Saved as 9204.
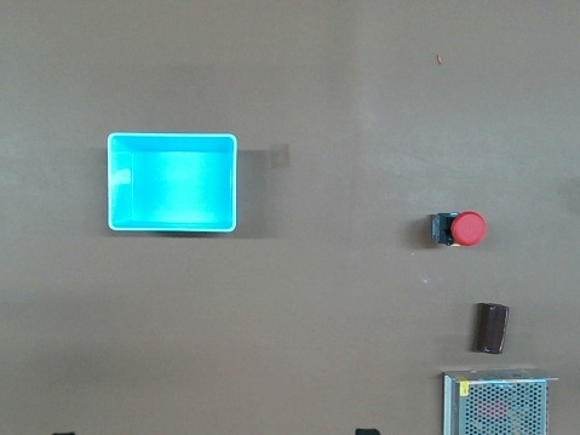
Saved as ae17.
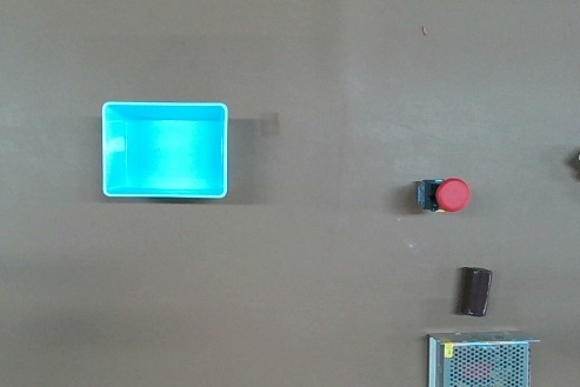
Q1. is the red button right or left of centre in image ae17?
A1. right

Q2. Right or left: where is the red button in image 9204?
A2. right

